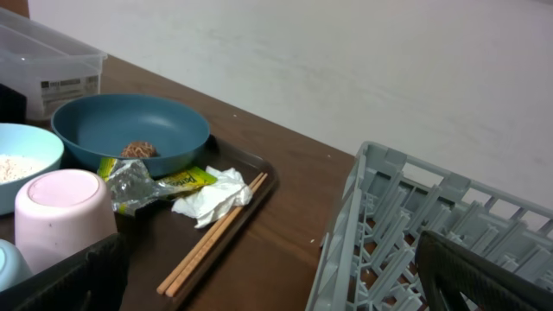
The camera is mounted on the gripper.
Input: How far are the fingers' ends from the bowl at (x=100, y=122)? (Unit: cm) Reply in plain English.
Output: Something like 43.6cm.
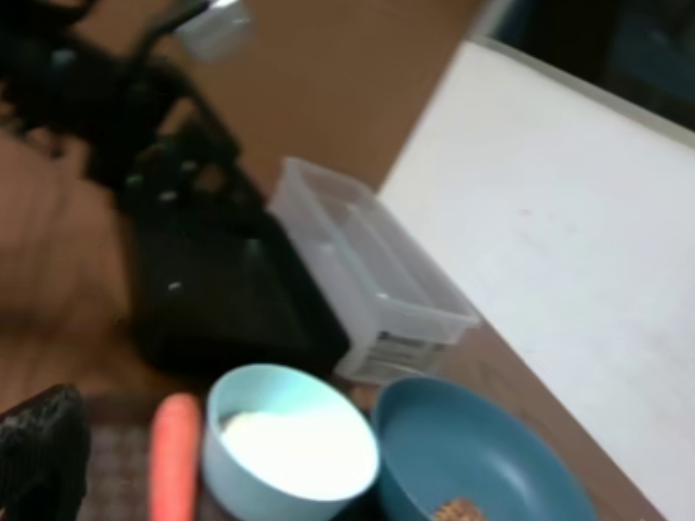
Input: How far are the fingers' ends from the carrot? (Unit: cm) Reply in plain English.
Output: Something like 31.9cm.
